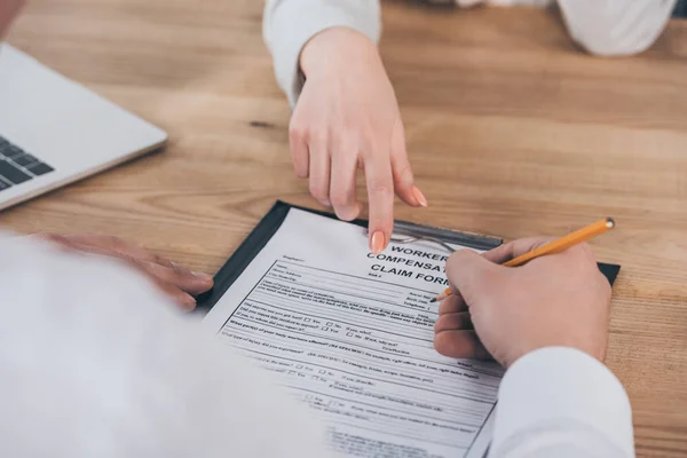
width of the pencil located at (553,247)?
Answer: 6 mm
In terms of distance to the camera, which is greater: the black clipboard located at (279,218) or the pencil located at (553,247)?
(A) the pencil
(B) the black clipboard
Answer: B
